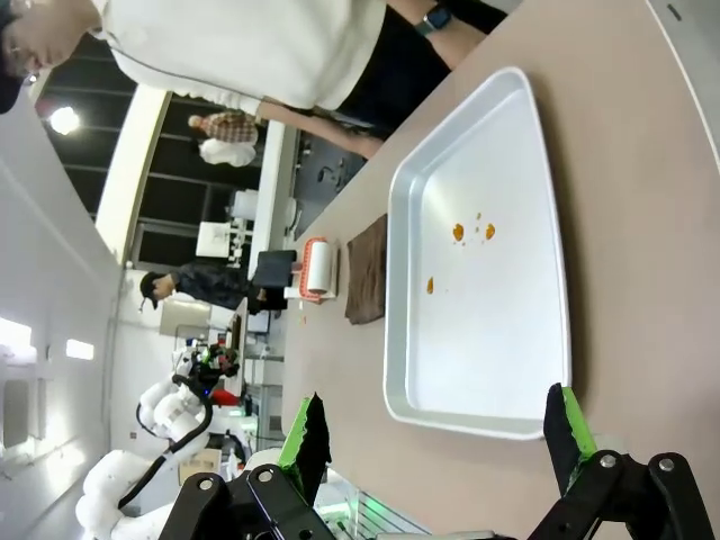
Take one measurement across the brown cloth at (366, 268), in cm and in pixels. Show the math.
Real size: about 16.4 cm
Edge pixels: (364, 323), (368, 228)
Size in pixels = sqrt((368 - 364)^2 + (323 - 228)^2) = 95 px
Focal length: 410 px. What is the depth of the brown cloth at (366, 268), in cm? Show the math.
Distance = focal length * real size / size in pixels = 410 * 16.4 / 95 = 70.8 cm
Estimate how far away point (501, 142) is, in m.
0.400
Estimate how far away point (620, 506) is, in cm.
7.4
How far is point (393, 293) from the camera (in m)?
0.552
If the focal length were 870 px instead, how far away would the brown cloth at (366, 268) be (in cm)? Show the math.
Distance = focal length * real size / size in pixels = 870 * 16.4 / 95 = 150.2 cm
